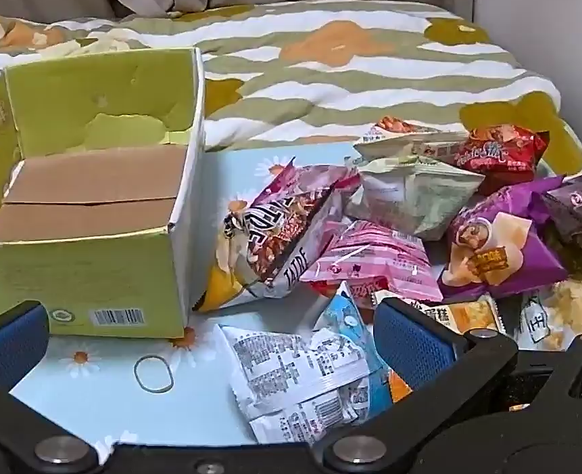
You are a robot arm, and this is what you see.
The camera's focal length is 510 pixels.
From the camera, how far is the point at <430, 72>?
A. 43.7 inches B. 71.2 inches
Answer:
A
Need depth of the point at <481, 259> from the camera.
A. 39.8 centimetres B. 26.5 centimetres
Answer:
A
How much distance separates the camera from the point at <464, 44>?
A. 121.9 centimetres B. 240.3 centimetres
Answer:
A
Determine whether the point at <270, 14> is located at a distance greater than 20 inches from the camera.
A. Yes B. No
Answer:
A
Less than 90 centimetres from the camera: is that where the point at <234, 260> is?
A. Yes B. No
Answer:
A
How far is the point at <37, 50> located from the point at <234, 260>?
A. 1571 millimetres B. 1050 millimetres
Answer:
B
